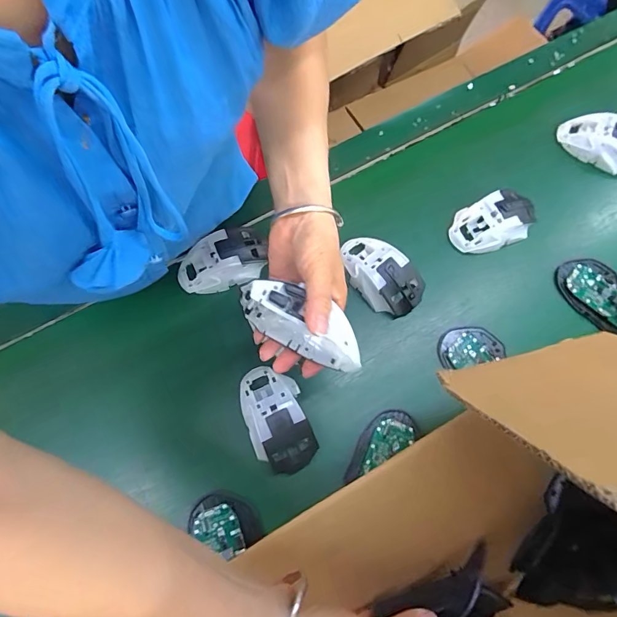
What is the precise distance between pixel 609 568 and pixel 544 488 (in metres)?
0.074

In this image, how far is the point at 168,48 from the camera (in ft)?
0.631

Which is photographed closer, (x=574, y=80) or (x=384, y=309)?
(x=384, y=309)

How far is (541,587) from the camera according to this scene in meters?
0.373

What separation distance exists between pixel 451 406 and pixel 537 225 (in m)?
0.279

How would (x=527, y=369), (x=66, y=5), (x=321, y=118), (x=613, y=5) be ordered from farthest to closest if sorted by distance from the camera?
(x=613, y=5), (x=527, y=369), (x=321, y=118), (x=66, y=5)

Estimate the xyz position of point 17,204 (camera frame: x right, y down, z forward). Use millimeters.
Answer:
(-146, -52, 201)

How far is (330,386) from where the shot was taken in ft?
1.527

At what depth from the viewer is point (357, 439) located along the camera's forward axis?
447 mm

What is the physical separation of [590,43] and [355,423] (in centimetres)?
70.3

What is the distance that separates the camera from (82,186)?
22.0 centimetres

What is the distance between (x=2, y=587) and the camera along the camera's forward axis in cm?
20.4

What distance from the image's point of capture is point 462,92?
0.606 m

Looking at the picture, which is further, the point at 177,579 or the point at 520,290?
the point at 520,290

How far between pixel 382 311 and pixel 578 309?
24.3 centimetres

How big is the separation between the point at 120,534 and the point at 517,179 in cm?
59.8

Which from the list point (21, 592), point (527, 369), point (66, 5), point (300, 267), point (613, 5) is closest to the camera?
point (66, 5)

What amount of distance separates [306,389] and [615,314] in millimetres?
381

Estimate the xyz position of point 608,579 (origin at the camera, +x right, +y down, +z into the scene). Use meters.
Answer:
(0.259, 0.234, 0.346)

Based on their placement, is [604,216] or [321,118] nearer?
[321,118]

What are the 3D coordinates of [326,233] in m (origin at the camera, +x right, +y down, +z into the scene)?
(0.015, -0.062, 0.329)

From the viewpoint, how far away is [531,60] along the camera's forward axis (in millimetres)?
618

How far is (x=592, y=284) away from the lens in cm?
49.5
